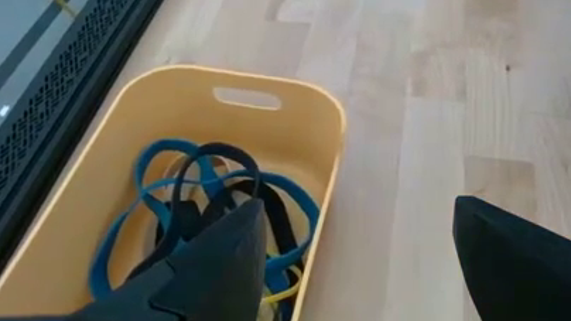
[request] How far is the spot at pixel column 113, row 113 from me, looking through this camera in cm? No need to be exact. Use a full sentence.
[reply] Relative to the camera, the spot at pixel column 113, row 113 sits at a depth of 28 cm.
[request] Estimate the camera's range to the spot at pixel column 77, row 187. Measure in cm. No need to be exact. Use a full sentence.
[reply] Seen from the camera, the spot at pixel column 77, row 187 lies at a depth of 26 cm.
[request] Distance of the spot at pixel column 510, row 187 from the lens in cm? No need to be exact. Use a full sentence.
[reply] The spot at pixel column 510, row 187 lies at roughly 31 cm from the camera.
